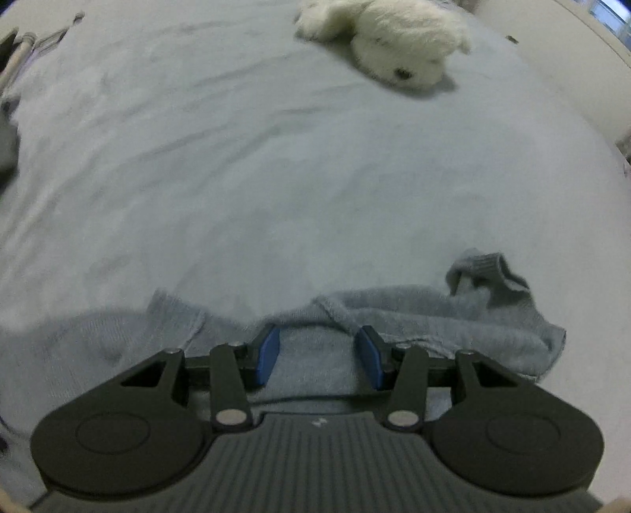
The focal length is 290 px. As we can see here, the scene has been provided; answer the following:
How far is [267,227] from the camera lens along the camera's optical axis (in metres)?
0.18

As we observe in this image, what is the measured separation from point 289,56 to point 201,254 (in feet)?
0.86

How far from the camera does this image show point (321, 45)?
0.30 metres

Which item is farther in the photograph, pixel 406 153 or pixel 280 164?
pixel 406 153

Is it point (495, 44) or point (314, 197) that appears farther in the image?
point (495, 44)

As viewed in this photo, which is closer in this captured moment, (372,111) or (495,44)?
(372,111)

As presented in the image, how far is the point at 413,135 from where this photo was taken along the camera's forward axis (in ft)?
0.83

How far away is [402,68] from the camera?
268 mm

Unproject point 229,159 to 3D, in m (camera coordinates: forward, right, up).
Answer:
(0.203, -0.066, 0.077)

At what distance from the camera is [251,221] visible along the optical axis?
0.18 metres

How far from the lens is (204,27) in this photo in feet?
0.97

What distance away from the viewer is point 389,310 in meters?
0.15

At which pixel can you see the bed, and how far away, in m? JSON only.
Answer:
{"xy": [275, 177], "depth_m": 0.202}

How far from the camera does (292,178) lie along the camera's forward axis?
205mm

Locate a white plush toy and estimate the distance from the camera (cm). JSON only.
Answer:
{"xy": [394, 35], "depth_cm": 23.0}

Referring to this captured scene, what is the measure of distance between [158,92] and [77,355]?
24.8 cm

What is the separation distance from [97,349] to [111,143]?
174mm

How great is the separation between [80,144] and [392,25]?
12.88 inches

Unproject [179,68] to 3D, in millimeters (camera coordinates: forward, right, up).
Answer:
(246, -154, 214)
